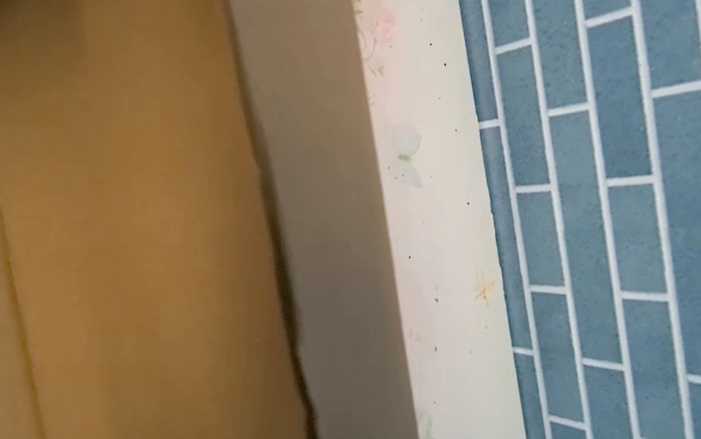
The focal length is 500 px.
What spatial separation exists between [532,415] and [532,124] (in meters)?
0.279

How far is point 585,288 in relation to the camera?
0.472 meters

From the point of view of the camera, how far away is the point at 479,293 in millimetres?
452

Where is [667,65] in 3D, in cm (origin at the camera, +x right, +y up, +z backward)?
(24.3, 11.2, -38.8)

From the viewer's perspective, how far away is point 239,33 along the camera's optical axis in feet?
0.233

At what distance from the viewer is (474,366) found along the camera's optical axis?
0.441 metres

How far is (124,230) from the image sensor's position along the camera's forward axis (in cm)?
16.3

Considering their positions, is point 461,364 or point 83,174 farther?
point 461,364

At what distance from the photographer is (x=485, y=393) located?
45.2 cm

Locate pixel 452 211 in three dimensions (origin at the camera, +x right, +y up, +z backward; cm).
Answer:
(8.5, 0.7, -42.7)

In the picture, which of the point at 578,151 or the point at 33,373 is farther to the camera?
the point at 578,151

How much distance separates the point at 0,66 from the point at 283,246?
0.522ft

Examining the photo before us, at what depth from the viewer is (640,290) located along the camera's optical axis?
17.30 inches

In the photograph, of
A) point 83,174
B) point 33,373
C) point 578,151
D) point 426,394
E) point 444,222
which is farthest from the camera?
point 578,151

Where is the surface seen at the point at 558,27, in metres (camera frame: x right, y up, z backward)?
(0.181, 0.156, -0.434)

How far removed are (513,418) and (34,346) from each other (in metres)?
0.419

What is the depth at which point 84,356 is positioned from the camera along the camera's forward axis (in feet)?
0.603

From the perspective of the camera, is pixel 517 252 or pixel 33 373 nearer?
pixel 33 373

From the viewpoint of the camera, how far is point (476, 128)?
1.517 feet

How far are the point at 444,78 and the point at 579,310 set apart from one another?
235mm

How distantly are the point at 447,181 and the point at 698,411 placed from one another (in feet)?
0.884

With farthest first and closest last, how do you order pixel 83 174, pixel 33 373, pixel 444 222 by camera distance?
1. pixel 444 222
2. pixel 33 373
3. pixel 83 174

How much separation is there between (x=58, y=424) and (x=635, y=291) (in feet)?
1.418
